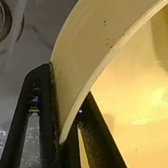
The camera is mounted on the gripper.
The surface at column 128, row 94 is at a depth of 19 centimeters.
The surface at column 29, row 55 is at a depth of 53 centimeters.
The surface at column 128, row 66 is at a depth of 18 centimeters.
The surface at column 159, row 131 is at a depth of 20 centimeters.
The surface at column 142, row 134 is at a depth of 19 centimeters.
The surface at column 137, row 94 is at a depth of 19 centimeters.
